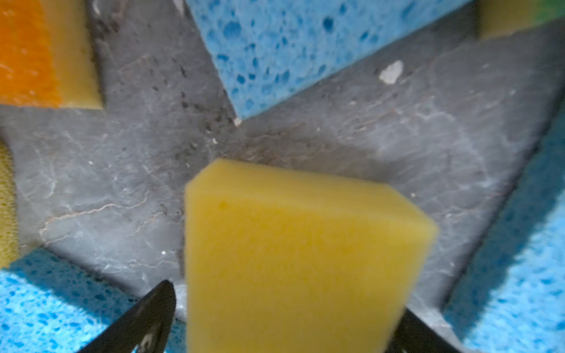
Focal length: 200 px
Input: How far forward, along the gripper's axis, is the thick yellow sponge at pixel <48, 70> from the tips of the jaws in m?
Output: 0.008 m
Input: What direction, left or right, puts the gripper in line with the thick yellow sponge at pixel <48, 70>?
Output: left
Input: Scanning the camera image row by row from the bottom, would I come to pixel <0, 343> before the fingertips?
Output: yes
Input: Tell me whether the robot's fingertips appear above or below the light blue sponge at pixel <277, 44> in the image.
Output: below
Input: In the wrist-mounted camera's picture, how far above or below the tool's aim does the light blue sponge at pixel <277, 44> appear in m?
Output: 0.094 m up
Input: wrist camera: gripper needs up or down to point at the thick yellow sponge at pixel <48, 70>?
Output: up
